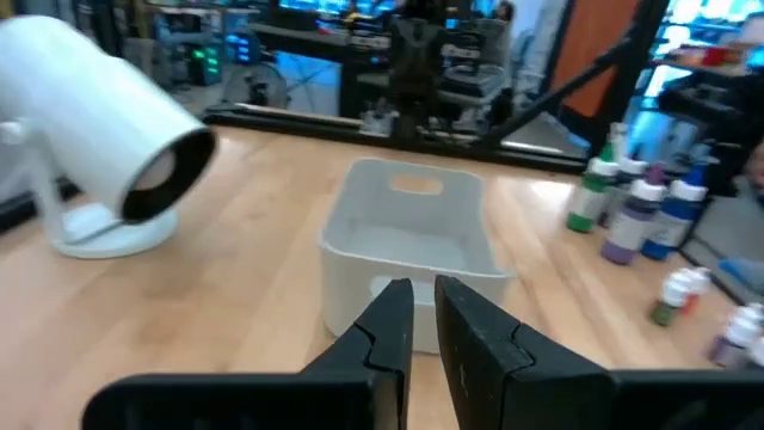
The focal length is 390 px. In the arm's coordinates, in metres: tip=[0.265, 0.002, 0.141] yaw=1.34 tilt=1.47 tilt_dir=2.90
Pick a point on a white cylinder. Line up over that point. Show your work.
White cylinder: at (123, 133)
Going straight down, the gripper lands: below the picture
Gap right in the picture: about -0.209 m
Gap up in the picture: about 0.200 m
Picture right, in the arm's axes = (cos(yaw), sin(yaw)) = (cos(1.34), sin(1.34)) = (0.229, 0.973)
Picture up, in the arm's axes = (-sin(yaw), cos(yaw)) = (-0.973, 0.229)
Move = gap right * picture right + gap up * picture up = -0.209 * (0.229, 0.973) + 0.200 * (-0.973, 0.229) = (-0.242, -0.158) m
Goal = tip + move = (0.265, 0.002) + (-0.242, -0.158) = (0.023, -0.156) m
Distance to move = sqrt((-0.242)^2 + (-0.158)^2) = 0.289 m
Lined up before moving (within 0.02 m)? 0.289 >= 0.02, so no
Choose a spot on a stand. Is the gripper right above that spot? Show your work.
Stand: at (88, 234)
Going straight down, the gripper lands: below the picture
Gap right in the picture: about -0.265 m
Gap up in the picture: about 0.215 m
Picture right, in the arm's axes = (cos(yaw), sin(yaw)) = (cos(1.34), sin(1.34)) = (0.229, 0.973)
Picture up, in the arm's axes = (-sin(yaw), cos(yaw)) = (-0.973, 0.229)
Move = gap right * picture right + gap up * picture up = -0.265 * (0.229, 0.973) + 0.215 * (-0.973, 0.229) = (-0.270, -0.209) m
Goal = tip + move = (0.265, 0.002) + (-0.270, -0.209) = (-0.005, -0.207) m
Distance to move = sqrt((-0.270)^2 + (-0.209)^2) = 0.341 m
Lined up (within 0.02 m)? 0.341 >= 0.02, so no
